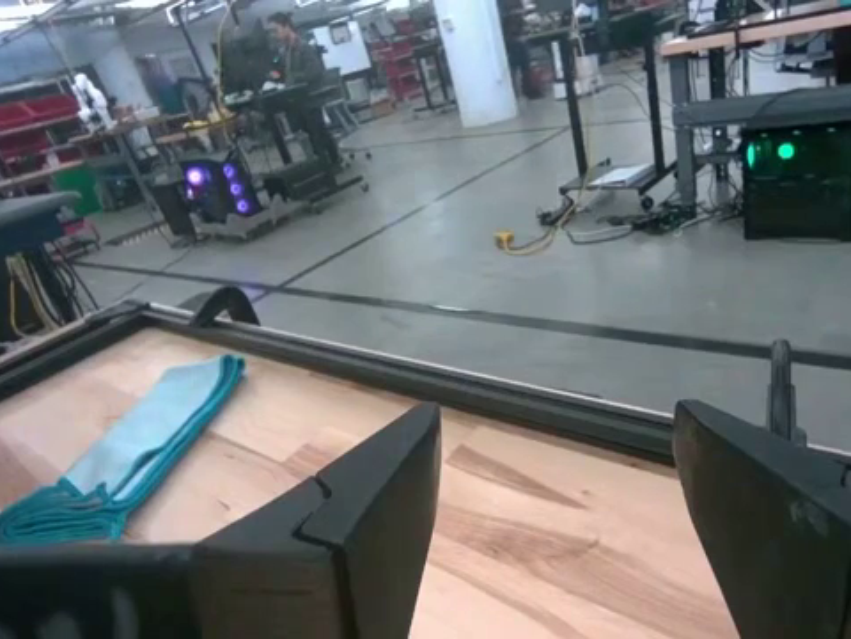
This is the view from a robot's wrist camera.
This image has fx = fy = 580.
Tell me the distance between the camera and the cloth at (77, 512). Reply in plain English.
About 381 mm from the camera.

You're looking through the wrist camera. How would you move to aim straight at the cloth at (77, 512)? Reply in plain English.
Adjust 296 mm to the left and 196 mm down.

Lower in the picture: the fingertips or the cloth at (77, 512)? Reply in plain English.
In the picture, the cloth at (77, 512) appears lower than the fingertips.

